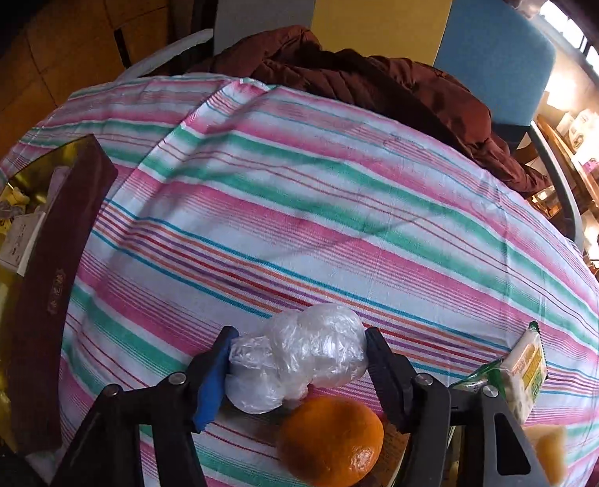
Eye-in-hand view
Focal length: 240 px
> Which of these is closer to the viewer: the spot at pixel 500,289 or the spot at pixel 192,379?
Going with the spot at pixel 192,379.
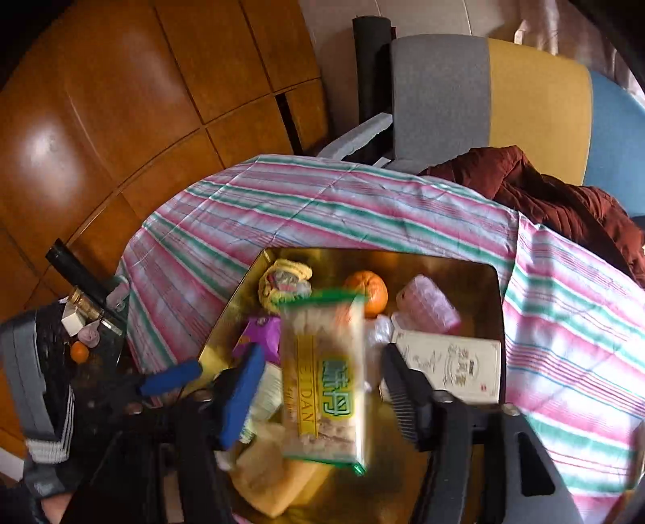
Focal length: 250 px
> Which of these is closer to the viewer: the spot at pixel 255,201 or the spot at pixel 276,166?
Going with the spot at pixel 255,201.
